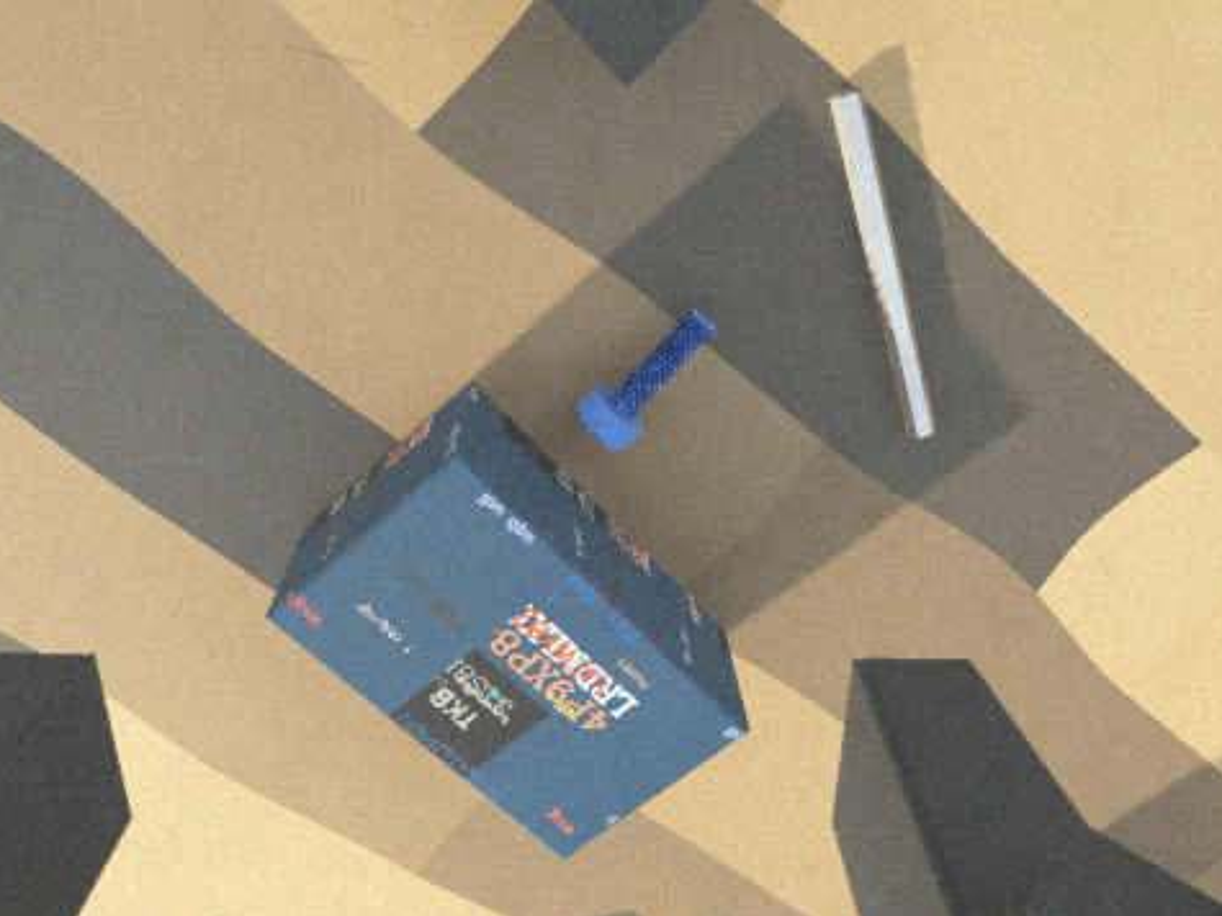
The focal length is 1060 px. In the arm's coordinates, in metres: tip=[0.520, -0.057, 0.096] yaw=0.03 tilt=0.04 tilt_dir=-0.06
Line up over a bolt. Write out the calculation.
Bolt: pixel (641, 384)
Where the gripper would land: (515, 355)
Gap right in the image ≈ 0.022 m
Gap up in the image ≈ -0.003 m
Image right, in the arm's axes = (cos(yaw), sin(yaw)) = (cos(0.03), sin(0.03)) = (1.000, 0.030)
Image up, in the arm's axes = (-sin(yaw), cos(yaw)) = (-0.030, 1.000)
Move = gap right × image right + gap up × image up = 0.022 × (1.000, 0.030) + (-0.003) × (-0.030, 1.000) = (0.022, -0.002) m
Target = tip + move = (0.520, -0.057) + (0.022, -0.002) = (0.542, -0.059) m
Length of the move = √(0.022² + (-0.002)²) = 0.022 m
Lined up before moving (within 0.02 m)? 0.022 ≥ 0.02, so no
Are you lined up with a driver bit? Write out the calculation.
Driver bit: pixel (883, 258)
Where the gripper would land: (515, 355)
Gap right in the image ≈ 0.063 m
Gap up in the image ≈ 0.019 m
Image right, in the arm's axes = (cos(yaw), sin(yaw)) = (cos(0.03), sin(0.03)) = (1.000, 0.030)
Image up, in the arm's axes = (-sin(yaw), cos(yaw)) = (-0.030, 1.000)
Move = gap right × image right + gap up × image up = 0.063 × (1.000, 0.030) + 0.019 × (-0.030, 1.000) = (0.062, 0.021) m
Target = tip + move = (0.520, -0.057) + (0.062, 0.021) = (0.582, -0.036) m
Length of the move = √(0.062² + 0.021²) = 0.065 m
Lined up (within 0.02 m)? 0.065 ≥ 0.02, so no
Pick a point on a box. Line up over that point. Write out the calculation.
Box: pixel (513, 629)
Where the gripper would land: (515, 355)
Gap right in the image ≈ 0.000 m
Gap up in the image ≈ -0.036 m
Image right, in the arm's axes = (cos(yaw), sin(yaw)) = (cos(0.03), sin(0.03)) = (1.000, 0.030)
Image up, in the arm's axes = (-sin(yaw), cos(yaw)) = (-0.030, 1.000)
Move = gap right × image right + gap up × image up = 0.000 × (1.000, 0.030) + (-0.036) × (-0.030, 1.000) = (0.001, -0.036) m
Target = tip + move = (0.520, -0.057) + (0.001, -0.036) = (0.521, -0.093) m
Length of the move = √(0.001² + (-0.036)²) = 0.036 m
Lined up before moving (within 0.02 m)? 0.036 ≥ 0.02, so no
